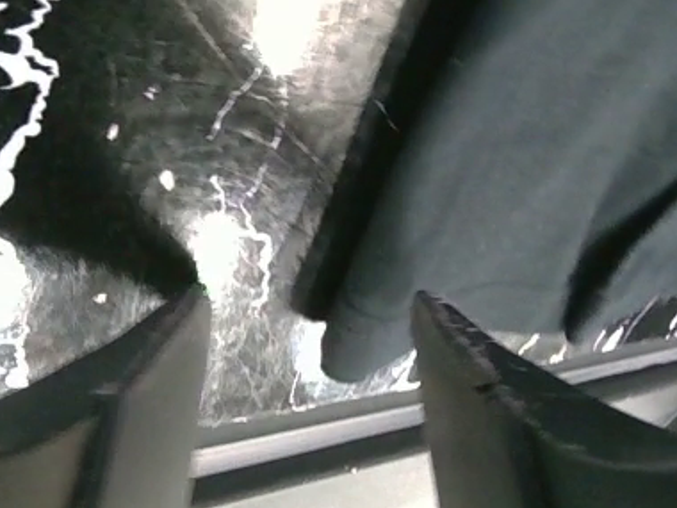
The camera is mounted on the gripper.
(1) Need depth of the spot at pixel column 207, row 446 from the camera. Round it. Spell it out.
Solution: twenty centimetres
(2) Could you estimate how far the spot at pixel column 537, row 66 is from the camera? Round it. Spell it out.
Solution: fifteen centimetres
(3) Can you tell if the spot at pixel column 512, row 155 is closer to the camera than the spot at pixel column 236, row 221? Reply YES or NO.
Solution: NO
(4) please estimate depth for the spot at pixel column 319, row 391
Round it. Spell it out.
Solution: twenty centimetres
(5) Estimate the distance between the camera and the spot at pixel column 81, row 330. Round it. Spell it out.
Solution: fourteen centimetres
(6) Please verify whether the lens is less than 11 centimetres from the spot at pixel column 652, row 221. Reply YES or NO.
Solution: NO
